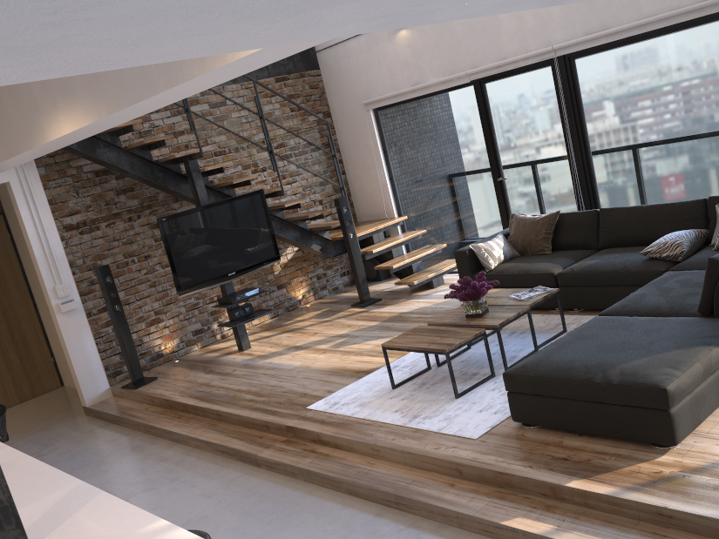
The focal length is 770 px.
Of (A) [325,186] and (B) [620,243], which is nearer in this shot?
(B) [620,243]

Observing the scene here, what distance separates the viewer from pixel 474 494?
398cm

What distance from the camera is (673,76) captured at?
650 centimetres

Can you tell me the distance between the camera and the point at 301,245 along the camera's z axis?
8.69m

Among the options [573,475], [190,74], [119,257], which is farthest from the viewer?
[119,257]

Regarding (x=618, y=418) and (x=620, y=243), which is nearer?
(x=618, y=418)

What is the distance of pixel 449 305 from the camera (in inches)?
298

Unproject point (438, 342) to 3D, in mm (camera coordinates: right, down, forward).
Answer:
(535, 495, 5195)

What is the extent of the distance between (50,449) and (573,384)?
193 inches

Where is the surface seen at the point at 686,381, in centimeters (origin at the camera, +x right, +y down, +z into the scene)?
(159, 55, 373)

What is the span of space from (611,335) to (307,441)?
2.14 m

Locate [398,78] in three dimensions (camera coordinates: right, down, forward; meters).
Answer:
(0.44, -2.11, 8.66)

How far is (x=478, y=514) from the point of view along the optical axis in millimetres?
3771

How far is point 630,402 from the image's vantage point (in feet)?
12.4

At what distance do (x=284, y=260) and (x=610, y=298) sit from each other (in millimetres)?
4229

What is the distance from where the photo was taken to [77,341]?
7515 millimetres

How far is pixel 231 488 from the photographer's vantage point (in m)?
5.07

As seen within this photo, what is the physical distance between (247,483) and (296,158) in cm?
398

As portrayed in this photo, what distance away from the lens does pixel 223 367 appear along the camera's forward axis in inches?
289

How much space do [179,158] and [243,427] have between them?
3.04 meters

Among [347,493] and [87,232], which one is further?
[87,232]

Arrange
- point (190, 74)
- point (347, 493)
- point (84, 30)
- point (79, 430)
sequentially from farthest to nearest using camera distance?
point (79, 430)
point (347, 493)
point (190, 74)
point (84, 30)

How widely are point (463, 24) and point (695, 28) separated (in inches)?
91.4
